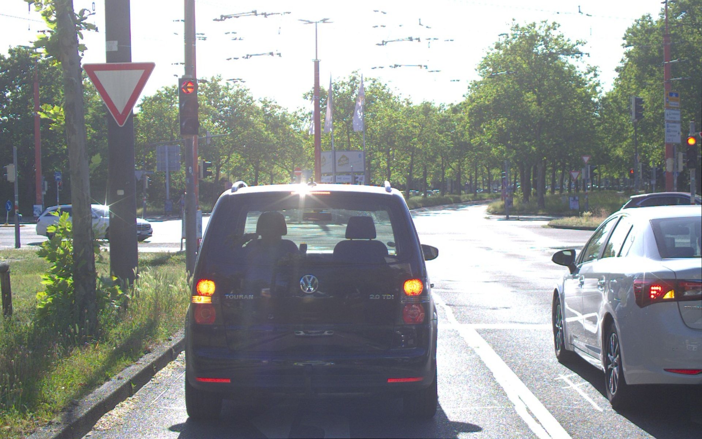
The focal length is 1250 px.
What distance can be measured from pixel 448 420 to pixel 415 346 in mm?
1022

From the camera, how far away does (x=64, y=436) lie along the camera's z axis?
7.38m

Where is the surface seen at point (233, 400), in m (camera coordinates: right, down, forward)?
(-0.77, 1.22, 8.34)

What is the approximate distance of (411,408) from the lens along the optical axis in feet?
29.3

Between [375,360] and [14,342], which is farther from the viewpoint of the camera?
[14,342]

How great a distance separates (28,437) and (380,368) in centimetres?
219

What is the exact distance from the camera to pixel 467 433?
8.25 metres

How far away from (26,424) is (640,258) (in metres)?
4.32

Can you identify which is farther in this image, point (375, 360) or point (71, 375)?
point (71, 375)

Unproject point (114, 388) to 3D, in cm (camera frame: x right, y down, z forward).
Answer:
(-176, 129, 941)

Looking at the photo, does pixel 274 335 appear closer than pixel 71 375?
Yes

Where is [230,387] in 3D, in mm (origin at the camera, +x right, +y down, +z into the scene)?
(-755, 1095, 8007)

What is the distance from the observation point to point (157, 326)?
13049 mm

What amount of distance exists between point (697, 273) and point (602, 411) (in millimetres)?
1449

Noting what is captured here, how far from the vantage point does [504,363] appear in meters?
11.7

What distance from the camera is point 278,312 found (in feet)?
24.9

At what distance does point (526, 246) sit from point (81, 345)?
29.6m

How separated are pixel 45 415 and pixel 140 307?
19.2 ft

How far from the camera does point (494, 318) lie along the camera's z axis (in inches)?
633

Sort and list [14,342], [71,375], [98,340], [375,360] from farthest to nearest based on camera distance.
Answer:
[98,340], [14,342], [71,375], [375,360]

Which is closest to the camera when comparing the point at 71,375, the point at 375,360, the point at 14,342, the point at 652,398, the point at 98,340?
the point at 375,360

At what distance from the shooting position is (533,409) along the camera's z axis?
899 centimetres

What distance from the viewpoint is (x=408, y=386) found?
26.2 feet
